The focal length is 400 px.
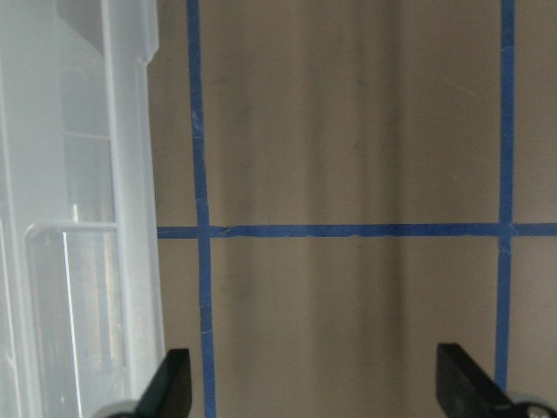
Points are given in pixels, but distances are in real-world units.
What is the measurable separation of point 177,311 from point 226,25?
23.5 cm

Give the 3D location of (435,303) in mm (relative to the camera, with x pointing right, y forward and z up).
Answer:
(125, 326, -76)

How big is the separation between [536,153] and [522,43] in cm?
8.4

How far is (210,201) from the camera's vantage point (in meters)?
0.331

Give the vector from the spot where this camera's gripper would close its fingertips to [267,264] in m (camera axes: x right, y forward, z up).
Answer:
(-0.022, 0.172, 0.012)

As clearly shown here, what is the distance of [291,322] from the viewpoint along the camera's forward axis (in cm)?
33.6

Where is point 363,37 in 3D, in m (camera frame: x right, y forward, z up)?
(0.064, 0.311, 0.132)

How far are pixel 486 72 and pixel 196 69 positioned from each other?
0.735ft

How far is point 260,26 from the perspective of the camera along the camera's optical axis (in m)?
0.315

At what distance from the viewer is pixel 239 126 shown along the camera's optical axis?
323mm

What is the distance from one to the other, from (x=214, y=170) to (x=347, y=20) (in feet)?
0.510

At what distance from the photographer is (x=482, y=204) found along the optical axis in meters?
0.316

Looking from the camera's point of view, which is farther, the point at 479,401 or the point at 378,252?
the point at 378,252

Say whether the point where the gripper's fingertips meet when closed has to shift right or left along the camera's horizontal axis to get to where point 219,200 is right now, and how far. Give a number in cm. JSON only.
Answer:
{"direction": "left", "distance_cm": 6.1}

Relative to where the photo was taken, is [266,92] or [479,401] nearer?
[479,401]

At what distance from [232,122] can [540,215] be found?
25.1 centimetres

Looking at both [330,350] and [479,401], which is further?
[330,350]

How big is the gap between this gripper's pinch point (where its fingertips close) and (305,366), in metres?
0.193

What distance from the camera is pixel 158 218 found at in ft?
1.098

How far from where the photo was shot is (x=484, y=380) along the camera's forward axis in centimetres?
11.8

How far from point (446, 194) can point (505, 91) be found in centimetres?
8.9

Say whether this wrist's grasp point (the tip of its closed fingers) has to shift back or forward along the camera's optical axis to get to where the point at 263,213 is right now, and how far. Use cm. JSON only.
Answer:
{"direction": "forward", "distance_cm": 16.9}

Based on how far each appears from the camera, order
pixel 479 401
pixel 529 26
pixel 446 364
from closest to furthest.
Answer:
pixel 479 401 → pixel 446 364 → pixel 529 26

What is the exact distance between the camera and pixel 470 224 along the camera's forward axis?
0.318 m

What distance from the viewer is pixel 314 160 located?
1.056 feet

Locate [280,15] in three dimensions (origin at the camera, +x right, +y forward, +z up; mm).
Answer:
(0, 313, 150)

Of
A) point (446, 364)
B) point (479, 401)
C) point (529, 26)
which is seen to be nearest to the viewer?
point (479, 401)
